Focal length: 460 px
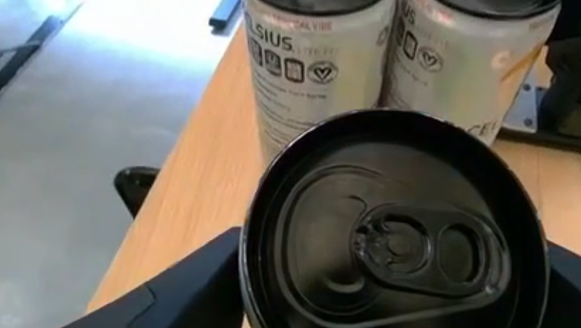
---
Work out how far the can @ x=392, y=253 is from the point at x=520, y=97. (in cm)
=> Taking depth into account, the can @ x=392, y=253 and the point at x=520, y=97 are 48.7 cm apart.
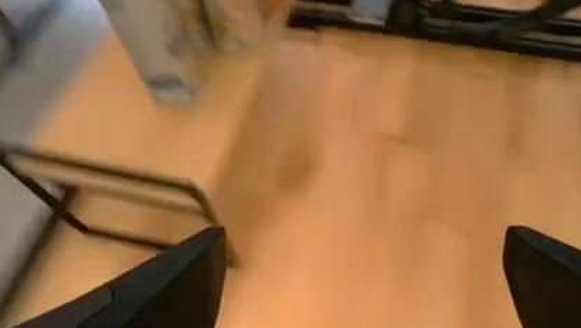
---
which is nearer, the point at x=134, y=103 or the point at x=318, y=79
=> Comparing how far the point at x=134, y=103 and the point at x=318, y=79 are from the camera, the nearer is the point at x=134, y=103.
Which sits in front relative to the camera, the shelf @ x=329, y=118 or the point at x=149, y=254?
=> Out of the shelf @ x=329, y=118 and the point at x=149, y=254, closest to the camera is the point at x=149, y=254.
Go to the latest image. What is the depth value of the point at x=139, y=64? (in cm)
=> Seen from the camera, the point at x=139, y=64 lies at a depth of 42.3 cm.
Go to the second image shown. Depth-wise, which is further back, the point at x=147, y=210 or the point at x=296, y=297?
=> Of the point at x=147, y=210 and the point at x=296, y=297, the one with the larger depth is the point at x=147, y=210.
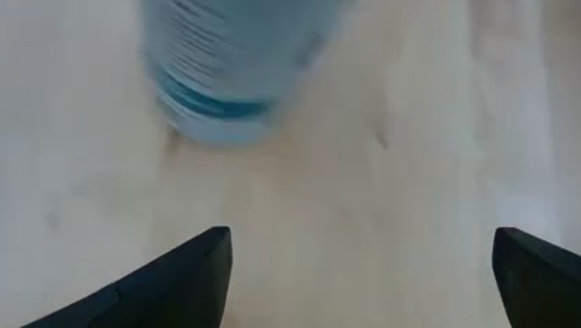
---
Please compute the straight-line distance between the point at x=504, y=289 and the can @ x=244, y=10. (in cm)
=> Straight-line distance, the point at x=504, y=289 to the can @ x=244, y=10: 8.4 cm.
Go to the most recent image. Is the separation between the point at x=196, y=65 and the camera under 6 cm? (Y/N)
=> N.
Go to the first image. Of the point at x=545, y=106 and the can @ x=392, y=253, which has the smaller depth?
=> Between the point at x=545, y=106 and the can @ x=392, y=253, the one that comes first in depth is the can @ x=392, y=253.
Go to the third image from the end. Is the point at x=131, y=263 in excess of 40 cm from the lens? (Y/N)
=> N.
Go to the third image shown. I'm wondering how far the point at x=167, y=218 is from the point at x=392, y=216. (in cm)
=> The estimated distance from the point at x=167, y=218 to the point at x=392, y=216 is 9.4 cm.
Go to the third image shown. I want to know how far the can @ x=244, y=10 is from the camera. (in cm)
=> The can @ x=244, y=10 sits 10.2 cm from the camera.
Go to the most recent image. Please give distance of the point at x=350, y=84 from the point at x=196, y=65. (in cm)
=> The vector from the point at x=350, y=84 to the point at x=196, y=65 has a length of 9.9 cm.
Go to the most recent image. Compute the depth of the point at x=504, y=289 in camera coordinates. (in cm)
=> Measured from the camera, the point at x=504, y=289 is 9.7 cm away.
